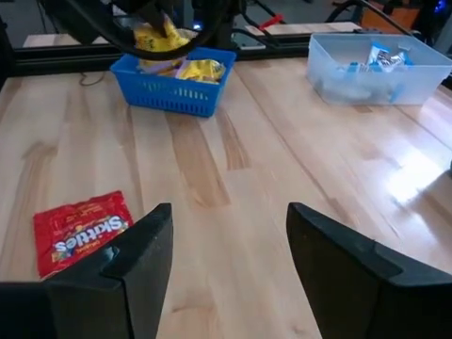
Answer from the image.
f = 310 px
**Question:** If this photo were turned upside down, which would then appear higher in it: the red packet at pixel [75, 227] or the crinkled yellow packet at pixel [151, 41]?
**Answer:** the red packet

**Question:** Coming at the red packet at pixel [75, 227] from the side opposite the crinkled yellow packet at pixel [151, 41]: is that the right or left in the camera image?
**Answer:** left

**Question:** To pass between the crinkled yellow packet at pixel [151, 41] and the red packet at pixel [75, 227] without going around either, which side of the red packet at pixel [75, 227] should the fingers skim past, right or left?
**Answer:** right

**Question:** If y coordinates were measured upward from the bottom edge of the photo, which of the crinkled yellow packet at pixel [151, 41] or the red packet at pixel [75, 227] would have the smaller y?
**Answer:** the red packet

